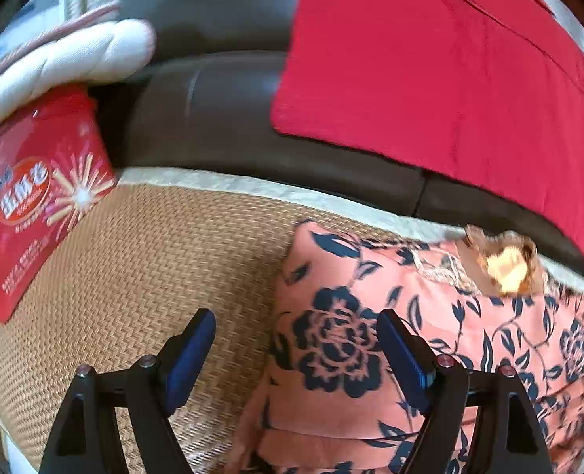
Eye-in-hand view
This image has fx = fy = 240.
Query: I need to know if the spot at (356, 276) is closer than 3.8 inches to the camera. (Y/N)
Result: N
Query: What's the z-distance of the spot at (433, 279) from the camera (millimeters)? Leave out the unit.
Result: 208
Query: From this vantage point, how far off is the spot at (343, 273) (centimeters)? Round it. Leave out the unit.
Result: 18
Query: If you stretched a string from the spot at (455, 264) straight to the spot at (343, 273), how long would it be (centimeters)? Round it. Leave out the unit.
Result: 14
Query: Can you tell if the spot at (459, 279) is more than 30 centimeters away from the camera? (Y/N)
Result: N
